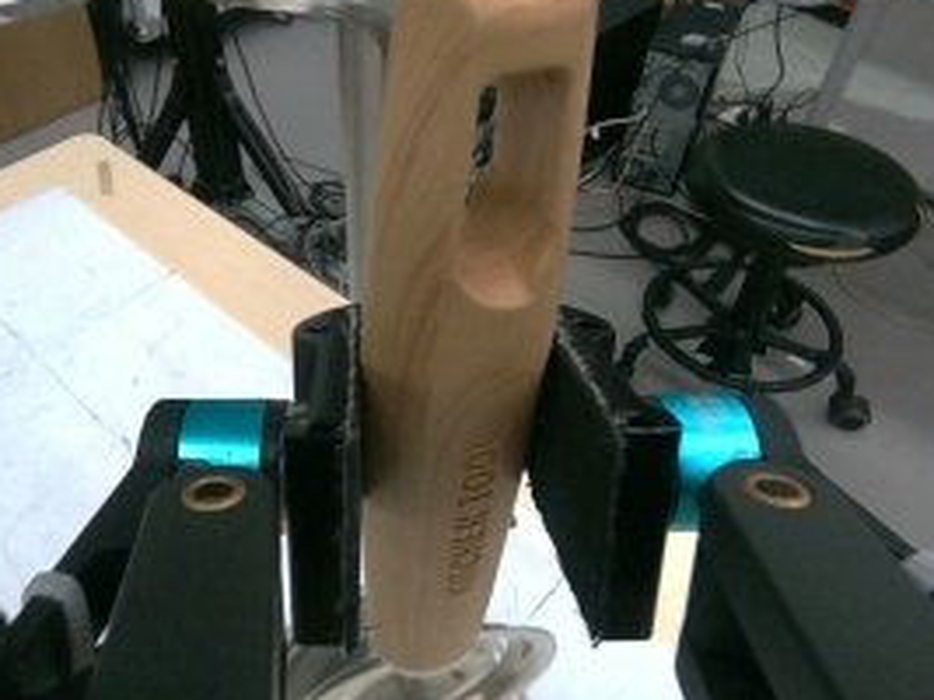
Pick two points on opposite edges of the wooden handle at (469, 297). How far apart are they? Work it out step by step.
True span ≈ 2.1 cm
Endpoints: (368, 285), (556, 308)
Span in the image = √((556 − 368)² + (308 − 285)²) = 189 px
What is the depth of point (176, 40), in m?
1.492
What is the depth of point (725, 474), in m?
0.071
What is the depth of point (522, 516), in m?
0.481
